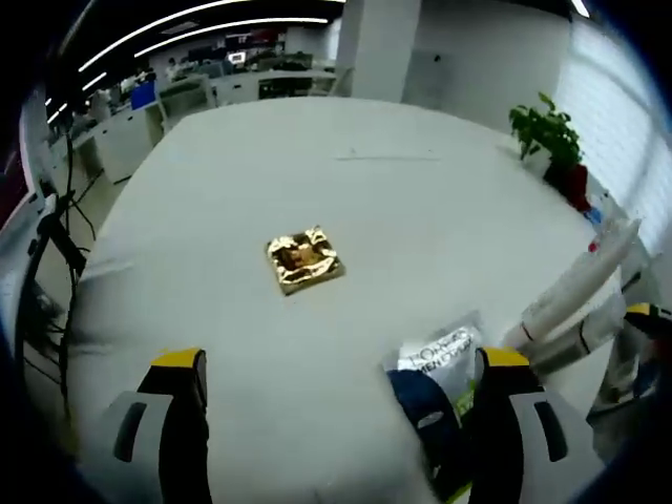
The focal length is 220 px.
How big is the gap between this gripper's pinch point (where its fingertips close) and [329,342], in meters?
0.051

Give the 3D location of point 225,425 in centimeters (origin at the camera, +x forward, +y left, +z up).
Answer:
(11.0, 8.6, -13.1)

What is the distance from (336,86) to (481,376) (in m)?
1.761

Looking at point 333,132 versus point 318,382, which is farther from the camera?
point 333,132

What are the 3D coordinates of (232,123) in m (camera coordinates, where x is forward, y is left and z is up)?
(0.499, 0.304, 0.357)

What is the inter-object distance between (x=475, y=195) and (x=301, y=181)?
312 millimetres

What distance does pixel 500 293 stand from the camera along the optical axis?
21.4 cm

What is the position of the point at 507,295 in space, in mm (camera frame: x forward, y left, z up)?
(212, -205, -55)

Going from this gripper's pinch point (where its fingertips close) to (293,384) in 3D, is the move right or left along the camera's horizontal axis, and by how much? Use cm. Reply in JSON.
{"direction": "left", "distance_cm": 3.3}

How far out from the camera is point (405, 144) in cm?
46.8

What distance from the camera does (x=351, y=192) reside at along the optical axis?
0.305 metres

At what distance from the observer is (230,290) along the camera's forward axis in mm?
188

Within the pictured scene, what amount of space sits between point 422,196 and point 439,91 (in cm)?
315.8

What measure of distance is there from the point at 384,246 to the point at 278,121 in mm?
478

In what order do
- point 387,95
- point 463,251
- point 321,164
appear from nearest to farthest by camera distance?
point 463,251 → point 321,164 → point 387,95

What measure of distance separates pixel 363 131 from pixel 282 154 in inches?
9.23

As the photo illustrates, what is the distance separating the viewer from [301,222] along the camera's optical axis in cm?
25.6

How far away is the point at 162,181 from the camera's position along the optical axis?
298 mm

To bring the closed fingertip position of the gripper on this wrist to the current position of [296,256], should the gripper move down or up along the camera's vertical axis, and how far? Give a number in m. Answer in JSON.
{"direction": "up", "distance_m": 0.044}

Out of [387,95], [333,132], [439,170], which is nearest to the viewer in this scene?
[439,170]

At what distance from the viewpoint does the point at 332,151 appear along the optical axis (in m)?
0.390

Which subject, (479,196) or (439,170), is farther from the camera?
(439,170)

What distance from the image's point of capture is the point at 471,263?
0.241m

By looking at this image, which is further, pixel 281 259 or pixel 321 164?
pixel 321 164

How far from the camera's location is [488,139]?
0.765 m

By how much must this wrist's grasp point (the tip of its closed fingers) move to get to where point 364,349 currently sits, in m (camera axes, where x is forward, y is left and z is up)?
(0.043, -0.022, -0.029)

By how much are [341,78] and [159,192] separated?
1595mm
